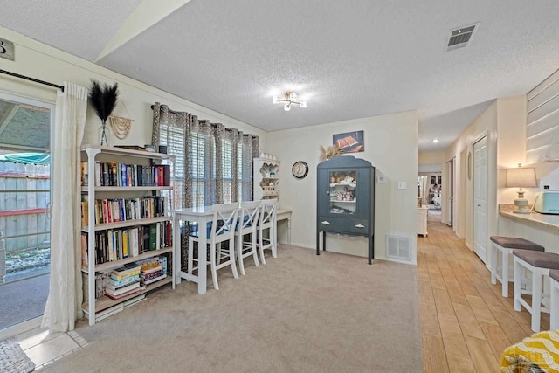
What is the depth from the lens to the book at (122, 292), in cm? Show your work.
Opposite edges: (104, 294), (145, 288)
True size parallel to the image plane ≈ 39.7 cm
Size in pixels = √((145 - 104)² + (294 - 288)²) = 41 px
Focal length ≈ 230 px
Distance from the camera = focal length × true size / size in pixels = 230 × 39.7 / 41 = 222.7 cm
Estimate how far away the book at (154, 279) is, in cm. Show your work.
Opposite edges: (142, 281), (166, 277)
True size parallel to the image plane ≈ 27.3 cm
Size in pixels = √((166 - 142)² + (281 - 277)²) = 24 px
Distance from the camera = focal length × true size / size in pixels = 230 × 27.3 / 24 = 261.6 cm
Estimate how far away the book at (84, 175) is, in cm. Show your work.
Opposite edges: (84, 161), (84, 185)
True size parallel to the image plane ≈ 22.0 cm
Size in pixels = 185 - 161 = 24 px
Distance from the camera = focal length × true size / size in pixels = 230 × 22.0 / 24 = 210.8 cm
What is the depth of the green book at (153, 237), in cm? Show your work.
Opposite edges: (153, 224), (153, 250)
True size parallel to the image plane ≈ 27.3 cm
Size in pixels = 250 - 224 = 26 px
Distance from the camera = focal length × true size / size in pixels = 230 × 27.3 / 26 = 241.5 cm
